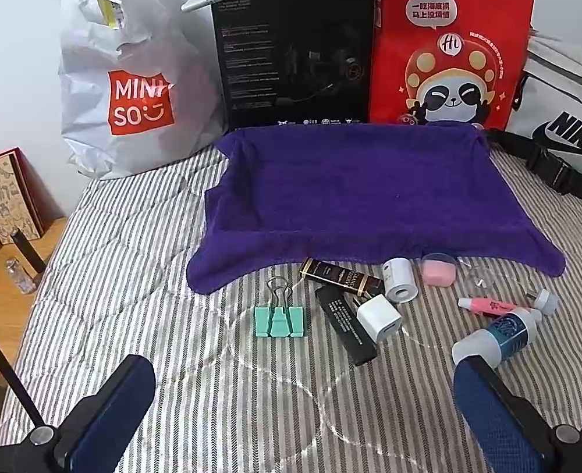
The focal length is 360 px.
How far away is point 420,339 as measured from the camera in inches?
11.16

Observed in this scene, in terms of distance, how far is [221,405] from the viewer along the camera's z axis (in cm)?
25.6

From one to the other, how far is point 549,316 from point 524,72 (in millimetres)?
374

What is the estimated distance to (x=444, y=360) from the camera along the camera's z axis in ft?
0.875

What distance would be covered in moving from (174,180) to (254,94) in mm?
163

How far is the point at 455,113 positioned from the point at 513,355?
1.179 feet

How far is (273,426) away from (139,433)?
11.1 cm

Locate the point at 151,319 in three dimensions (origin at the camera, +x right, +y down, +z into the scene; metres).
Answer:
(-0.134, 0.078, 0.316)

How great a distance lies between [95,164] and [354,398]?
1.492ft

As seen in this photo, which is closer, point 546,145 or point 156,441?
point 156,441

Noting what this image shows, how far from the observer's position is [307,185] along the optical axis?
1.402ft

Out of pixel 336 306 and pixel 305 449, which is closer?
pixel 305 449

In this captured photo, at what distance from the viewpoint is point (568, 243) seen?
1.128 ft

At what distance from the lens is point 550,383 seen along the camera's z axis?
0.232 meters

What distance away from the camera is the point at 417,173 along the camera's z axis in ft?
1.425

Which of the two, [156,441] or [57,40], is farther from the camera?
[57,40]

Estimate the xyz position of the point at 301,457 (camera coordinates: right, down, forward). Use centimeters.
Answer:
(0.7, 16.0, 22.3)

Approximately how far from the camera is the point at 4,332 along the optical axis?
1.668 feet

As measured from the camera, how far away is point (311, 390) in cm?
26.2

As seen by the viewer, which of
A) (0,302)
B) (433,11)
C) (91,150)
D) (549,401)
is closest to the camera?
(549,401)

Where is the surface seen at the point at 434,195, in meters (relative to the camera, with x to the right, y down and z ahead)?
(0.172, -0.050, 0.403)

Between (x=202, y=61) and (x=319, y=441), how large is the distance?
1.474ft

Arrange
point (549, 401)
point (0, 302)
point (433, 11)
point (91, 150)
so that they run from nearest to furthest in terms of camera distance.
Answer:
1. point (549, 401)
2. point (433, 11)
3. point (91, 150)
4. point (0, 302)
